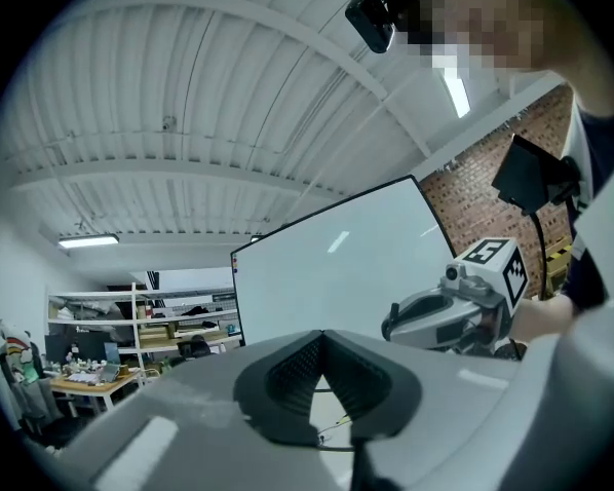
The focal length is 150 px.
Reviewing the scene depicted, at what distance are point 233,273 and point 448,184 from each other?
264.4cm

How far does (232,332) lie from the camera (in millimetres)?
2128

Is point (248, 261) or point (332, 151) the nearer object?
point (248, 261)

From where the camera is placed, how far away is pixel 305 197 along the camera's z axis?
225.5 cm

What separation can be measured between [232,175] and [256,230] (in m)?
1.57

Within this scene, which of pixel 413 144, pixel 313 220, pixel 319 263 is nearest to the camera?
pixel 319 263

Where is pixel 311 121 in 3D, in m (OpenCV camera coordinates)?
(0.032, -1.272, 1.360)

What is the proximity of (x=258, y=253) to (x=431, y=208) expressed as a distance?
0.94 m

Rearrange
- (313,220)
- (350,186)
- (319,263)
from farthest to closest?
(350,186), (313,220), (319,263)

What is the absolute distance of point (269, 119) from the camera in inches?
49.11

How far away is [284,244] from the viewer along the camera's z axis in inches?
33.17

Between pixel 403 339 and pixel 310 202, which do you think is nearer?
pixel 403 339

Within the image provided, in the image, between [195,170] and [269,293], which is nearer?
[269,293]

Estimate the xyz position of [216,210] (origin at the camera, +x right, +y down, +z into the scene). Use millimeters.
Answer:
(-1406, -553, 2210)

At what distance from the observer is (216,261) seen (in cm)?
307.0

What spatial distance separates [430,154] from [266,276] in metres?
2.67

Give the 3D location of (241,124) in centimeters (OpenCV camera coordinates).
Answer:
(-63.1, -115.0, 122.4)

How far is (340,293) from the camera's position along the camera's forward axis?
0.66m

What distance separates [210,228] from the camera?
2.59 meters

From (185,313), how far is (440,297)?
2.83m

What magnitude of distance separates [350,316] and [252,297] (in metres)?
0.56

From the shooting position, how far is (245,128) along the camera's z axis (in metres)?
1.27

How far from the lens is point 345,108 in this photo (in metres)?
1.25
